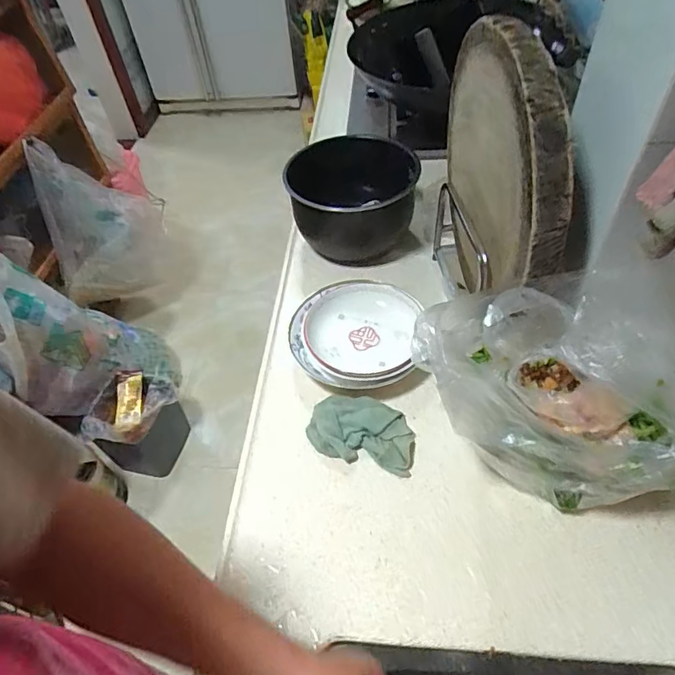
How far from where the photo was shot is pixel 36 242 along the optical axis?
1.586 meters

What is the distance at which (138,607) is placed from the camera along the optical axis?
39.1 centimetres

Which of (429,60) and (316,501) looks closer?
(316,501)

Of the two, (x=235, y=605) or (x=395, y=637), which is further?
(x=395, y=637)

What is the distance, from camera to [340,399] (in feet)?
2.258

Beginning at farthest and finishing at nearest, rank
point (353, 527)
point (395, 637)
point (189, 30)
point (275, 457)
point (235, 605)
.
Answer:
point (189, 30) > point (275, 457) > point (353, 527) > point (395, 637) > point (235, 605)

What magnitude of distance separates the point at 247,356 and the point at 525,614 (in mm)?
1583

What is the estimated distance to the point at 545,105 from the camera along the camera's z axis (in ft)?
1.574

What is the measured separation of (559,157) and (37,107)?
1.597 m

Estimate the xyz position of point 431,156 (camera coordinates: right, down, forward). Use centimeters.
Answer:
(21.5, -41.3, 111.5)

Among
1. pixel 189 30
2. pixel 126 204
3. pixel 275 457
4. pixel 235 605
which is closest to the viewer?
pixel 235 605

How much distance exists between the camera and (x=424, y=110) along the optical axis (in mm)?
1212

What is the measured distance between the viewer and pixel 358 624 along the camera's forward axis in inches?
20.51

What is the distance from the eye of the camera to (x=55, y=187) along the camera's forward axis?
1465 mm

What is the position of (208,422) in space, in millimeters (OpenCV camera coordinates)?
(-428, 284, 1626)

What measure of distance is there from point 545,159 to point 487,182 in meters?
0.176

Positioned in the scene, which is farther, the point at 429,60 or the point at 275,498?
the point at 429,60

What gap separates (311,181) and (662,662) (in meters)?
0.828

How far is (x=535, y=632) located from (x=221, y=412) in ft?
4.222

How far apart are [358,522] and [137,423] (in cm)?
99.5

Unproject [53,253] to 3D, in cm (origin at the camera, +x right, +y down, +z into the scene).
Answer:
(-91.6, -27.1, 157.7)

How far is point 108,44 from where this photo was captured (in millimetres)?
2141

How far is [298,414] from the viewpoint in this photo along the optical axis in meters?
0.685
